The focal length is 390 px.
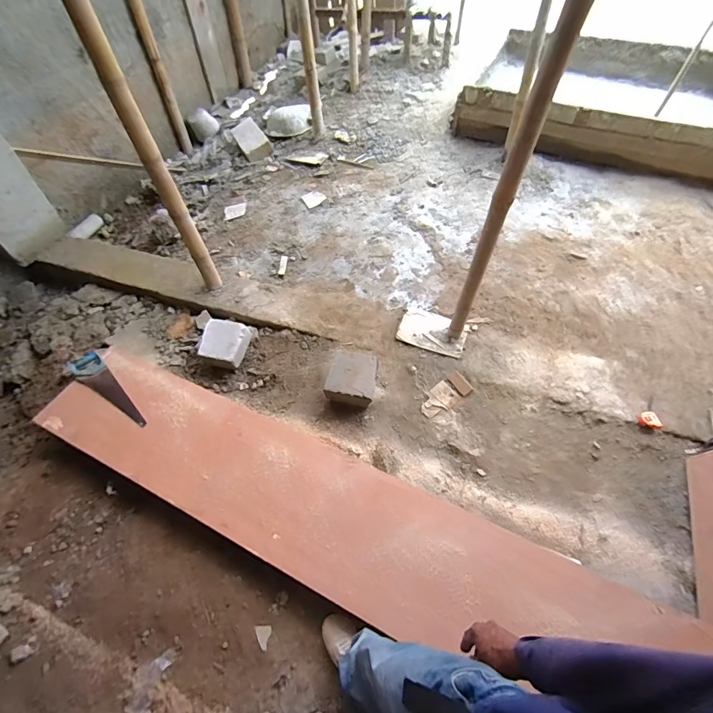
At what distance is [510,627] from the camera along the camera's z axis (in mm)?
1057

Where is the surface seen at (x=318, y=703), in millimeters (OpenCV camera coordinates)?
(-104, 949, 1070)

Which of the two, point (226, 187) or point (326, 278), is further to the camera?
point (226, 187)

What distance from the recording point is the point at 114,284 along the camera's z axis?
2.06 m

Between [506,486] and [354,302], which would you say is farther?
[354,302]

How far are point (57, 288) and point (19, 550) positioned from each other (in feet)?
4.50

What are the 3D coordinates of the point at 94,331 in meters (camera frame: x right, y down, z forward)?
(-1.261, -0.120, 1.883)

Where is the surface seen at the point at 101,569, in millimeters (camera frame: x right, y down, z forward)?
(-846, 707, 1297)

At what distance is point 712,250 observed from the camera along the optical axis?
6.544 ft

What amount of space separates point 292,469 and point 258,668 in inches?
22.29

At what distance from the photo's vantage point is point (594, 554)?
4.097ft

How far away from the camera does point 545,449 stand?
1468 millimetres

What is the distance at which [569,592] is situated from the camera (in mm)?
1092

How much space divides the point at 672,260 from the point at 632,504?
1.36m

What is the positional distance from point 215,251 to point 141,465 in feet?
4.04

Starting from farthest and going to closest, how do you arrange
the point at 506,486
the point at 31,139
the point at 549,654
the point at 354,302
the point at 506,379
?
the point at 31,139 > the point at 354,302 > the point at 506,379 > the point at 506,486 > the point at 549,654

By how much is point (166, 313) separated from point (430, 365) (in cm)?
134.9

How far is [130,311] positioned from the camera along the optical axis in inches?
78.24

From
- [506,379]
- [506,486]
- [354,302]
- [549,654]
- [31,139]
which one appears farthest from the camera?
[31,139]

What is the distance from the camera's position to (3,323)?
2.02 meters

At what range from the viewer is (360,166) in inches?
98.85

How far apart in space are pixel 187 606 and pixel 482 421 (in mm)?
1199

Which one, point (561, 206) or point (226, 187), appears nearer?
point (561, 206)
